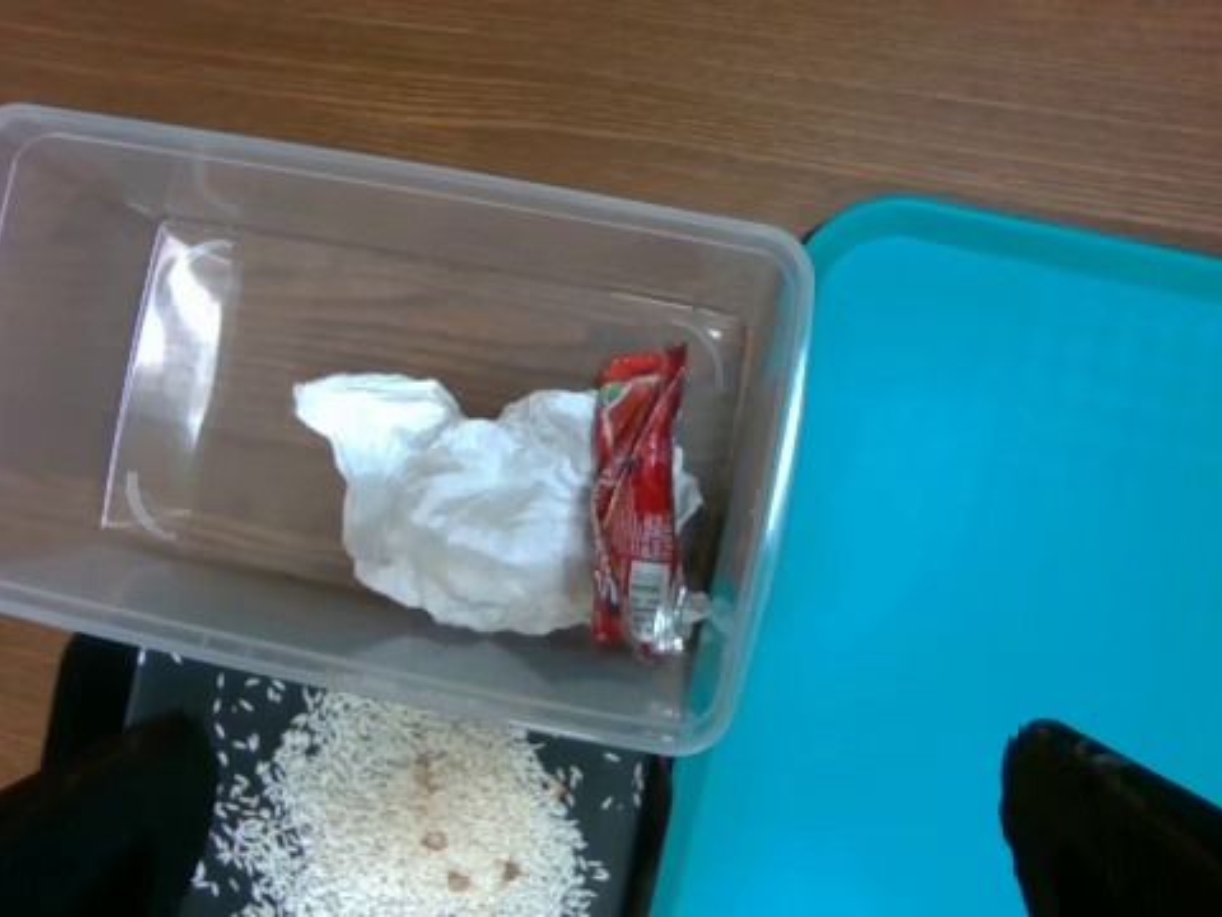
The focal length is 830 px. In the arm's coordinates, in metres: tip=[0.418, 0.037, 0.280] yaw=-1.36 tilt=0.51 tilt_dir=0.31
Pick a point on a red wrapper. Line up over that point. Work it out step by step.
Red wrapper: at (642, 380)
Where the gripper would land: (642, 569)
Error right in the image ~ 0.000 m
Error up in the image ~ 0.080 m
Image right, in the arm's axes = (cos(yaw), sin(yaw)) = (cos(-1.36), sin(-1.36)) = (0.209, -0.978)
Image up, in the arm's axes = (-sin(yaw), cos(yaw)) = (0.978, 0.209)
Move = error right * image right + error up * image up = 0.000 * (0.209, -0.978) + 0.080 * (0.978, 0.209) = (0.078, 0.017) m
New position = tip + move = (0.418, 0.037) + (0.078, 0.017) = (0.496, 0.054) m
Distance to move = sqrt(0.078**2 + 0.017**2) = 0.080 m
Lined up already (within 0.02 m)? 0.080 >= 0.02, so no
